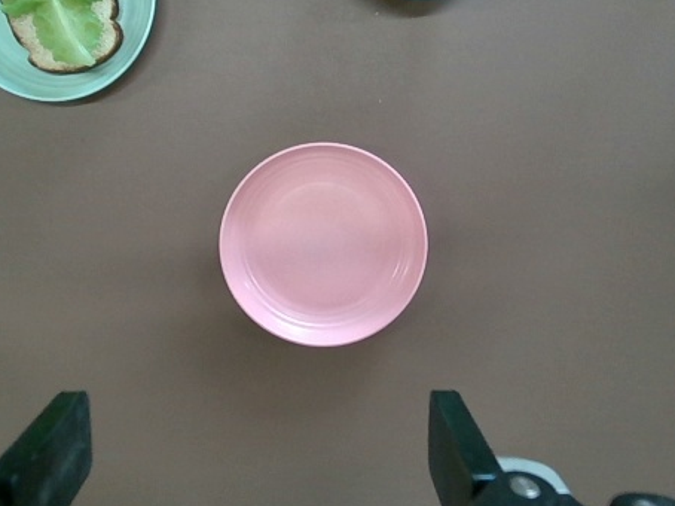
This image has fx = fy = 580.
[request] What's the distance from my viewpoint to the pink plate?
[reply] 56.8 centimetres.
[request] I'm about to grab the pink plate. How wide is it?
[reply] 19.5 centimetres.
